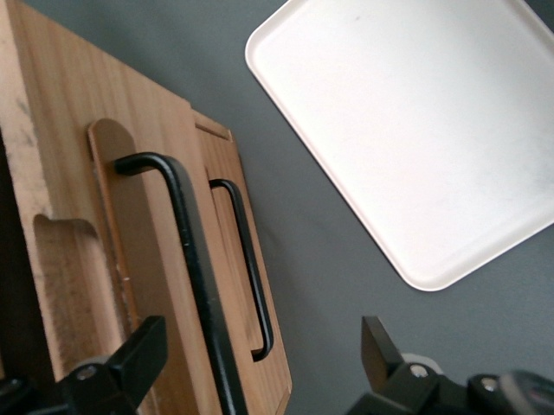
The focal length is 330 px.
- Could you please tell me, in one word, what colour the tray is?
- White
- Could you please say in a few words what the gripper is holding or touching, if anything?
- Nothing, as far as can be seen
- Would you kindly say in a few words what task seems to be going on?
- Possibly reaching to open a drawer or door
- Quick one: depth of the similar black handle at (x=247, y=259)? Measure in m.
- ~0.313m
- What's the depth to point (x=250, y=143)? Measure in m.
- ~0.431m
